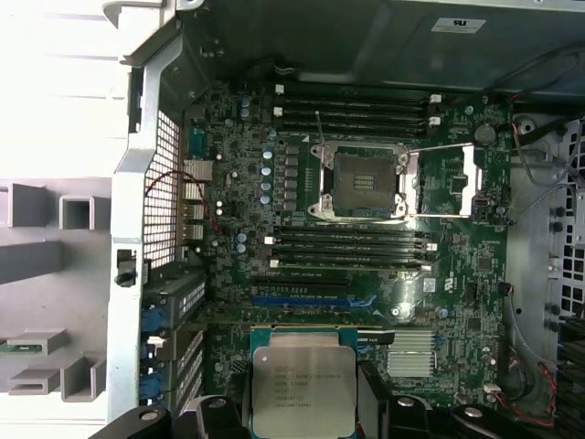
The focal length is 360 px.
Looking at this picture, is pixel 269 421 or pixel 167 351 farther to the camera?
pixel 167 351

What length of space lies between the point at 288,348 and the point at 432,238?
0.803ft

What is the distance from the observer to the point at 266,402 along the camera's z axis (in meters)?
0.14

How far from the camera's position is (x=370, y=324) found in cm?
28.1

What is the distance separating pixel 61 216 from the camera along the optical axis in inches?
12.09

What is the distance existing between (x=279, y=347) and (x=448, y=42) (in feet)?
0.79

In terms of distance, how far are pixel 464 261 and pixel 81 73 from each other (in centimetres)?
41.5

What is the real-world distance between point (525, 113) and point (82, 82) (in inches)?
17.51

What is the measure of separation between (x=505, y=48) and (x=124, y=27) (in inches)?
9.98

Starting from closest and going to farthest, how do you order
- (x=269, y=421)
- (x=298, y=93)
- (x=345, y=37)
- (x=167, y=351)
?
(x=269, y=421)
(x=167, y=351)
(x=345, y=37)
(x=298, y=93)

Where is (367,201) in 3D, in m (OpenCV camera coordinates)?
(0.070, -0.021, 0.340)

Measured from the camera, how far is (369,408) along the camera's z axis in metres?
0.12

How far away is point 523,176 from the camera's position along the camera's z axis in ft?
1.18

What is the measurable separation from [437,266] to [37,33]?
1.473 ft

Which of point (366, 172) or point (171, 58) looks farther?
point (366, 172)

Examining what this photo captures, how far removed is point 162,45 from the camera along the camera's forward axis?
0.20 metres

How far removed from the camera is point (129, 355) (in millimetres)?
187

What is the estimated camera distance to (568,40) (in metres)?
0.24

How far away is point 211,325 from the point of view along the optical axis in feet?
1.11

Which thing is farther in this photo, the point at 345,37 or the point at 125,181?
the point at 345,37

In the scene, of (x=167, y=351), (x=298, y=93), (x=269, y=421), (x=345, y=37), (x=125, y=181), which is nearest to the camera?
(x=269, y=421)

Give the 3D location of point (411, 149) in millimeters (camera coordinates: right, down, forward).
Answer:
(112, -70, 339)

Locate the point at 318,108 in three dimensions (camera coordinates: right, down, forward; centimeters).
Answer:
(2.4, -10.8, 33.6)
